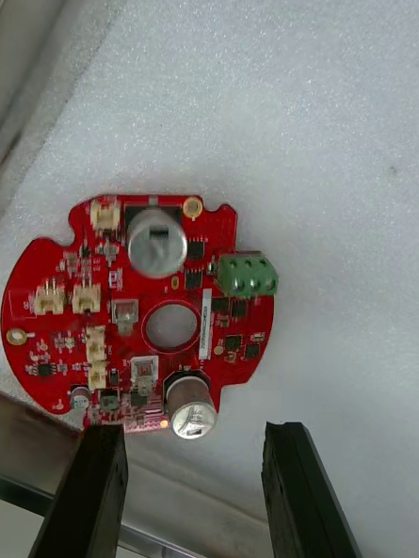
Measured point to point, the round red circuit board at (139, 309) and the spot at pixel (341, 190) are 8.0 cm apart.
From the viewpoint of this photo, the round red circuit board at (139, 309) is 12.6 cm away.
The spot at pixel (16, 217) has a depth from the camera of 11.4 cm.
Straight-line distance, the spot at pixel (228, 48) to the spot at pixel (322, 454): 17.1 cm.
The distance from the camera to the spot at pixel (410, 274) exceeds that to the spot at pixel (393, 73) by 2.9 cm.
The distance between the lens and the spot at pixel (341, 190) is 12.7 cm.
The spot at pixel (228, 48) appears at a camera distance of 10.5 cm.
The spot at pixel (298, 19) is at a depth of 10.4 cm.
